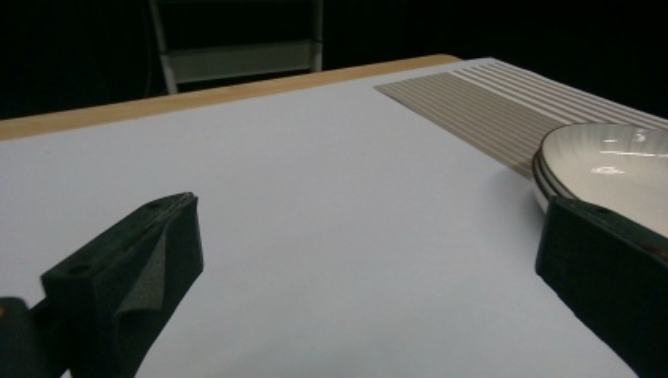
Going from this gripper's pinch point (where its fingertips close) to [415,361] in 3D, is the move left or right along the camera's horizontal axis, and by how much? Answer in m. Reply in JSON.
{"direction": "right", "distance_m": 0.032}

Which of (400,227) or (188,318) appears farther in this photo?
(400,227)

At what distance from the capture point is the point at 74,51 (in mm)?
1227

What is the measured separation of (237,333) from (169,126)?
0.253 metres

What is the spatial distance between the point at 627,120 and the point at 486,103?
179 mm

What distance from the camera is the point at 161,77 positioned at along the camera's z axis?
151.2cm

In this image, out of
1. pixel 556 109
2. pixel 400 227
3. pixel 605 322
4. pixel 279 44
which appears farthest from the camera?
pixel 279 44

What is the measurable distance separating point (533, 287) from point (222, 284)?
19.5cm

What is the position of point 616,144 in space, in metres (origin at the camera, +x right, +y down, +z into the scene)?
(0.262, -0.042, 0.314)

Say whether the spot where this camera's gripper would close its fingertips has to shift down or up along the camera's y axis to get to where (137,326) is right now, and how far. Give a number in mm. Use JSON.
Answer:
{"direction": "down", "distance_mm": 18}

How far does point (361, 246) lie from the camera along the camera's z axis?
237mm

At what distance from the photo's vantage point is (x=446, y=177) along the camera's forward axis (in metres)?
0.312

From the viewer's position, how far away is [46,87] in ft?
4.169

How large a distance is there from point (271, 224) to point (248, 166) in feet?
0.262

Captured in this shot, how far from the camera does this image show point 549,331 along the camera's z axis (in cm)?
19.3

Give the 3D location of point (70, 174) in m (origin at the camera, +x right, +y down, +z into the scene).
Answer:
(-0.217, -0.013, 0.278)

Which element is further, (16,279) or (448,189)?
(448,189)

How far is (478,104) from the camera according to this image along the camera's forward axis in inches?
17.43

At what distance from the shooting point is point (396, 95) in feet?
1.477

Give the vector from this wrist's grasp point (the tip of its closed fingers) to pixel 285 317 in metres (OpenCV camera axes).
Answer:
(-0.036, 0.064, 0.076)

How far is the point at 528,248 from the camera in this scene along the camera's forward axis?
246 mm

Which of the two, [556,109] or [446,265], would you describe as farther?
[556,109]

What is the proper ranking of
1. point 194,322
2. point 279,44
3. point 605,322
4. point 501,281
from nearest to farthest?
1. point 605,322
2. point 194,322
3. point 501,281
4. point 279,44

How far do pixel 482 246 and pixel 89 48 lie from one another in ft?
4.950

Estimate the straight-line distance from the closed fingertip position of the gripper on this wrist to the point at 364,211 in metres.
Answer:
0.154

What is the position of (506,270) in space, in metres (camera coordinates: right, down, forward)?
(0.116, 0.054, 0.228)

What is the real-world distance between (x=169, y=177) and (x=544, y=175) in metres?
0.295
